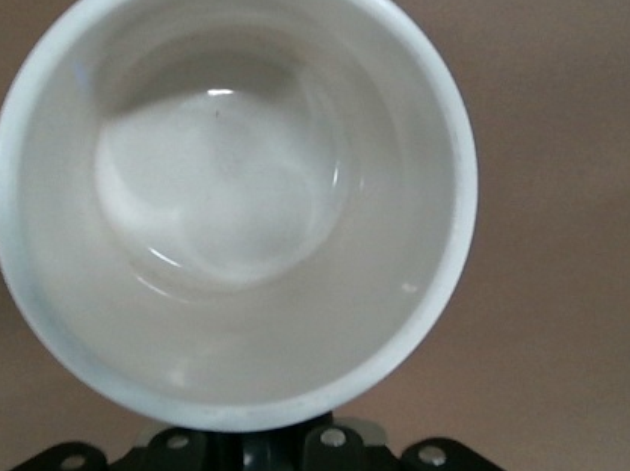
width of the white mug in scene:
99 millimeters
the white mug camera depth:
182 millimeters
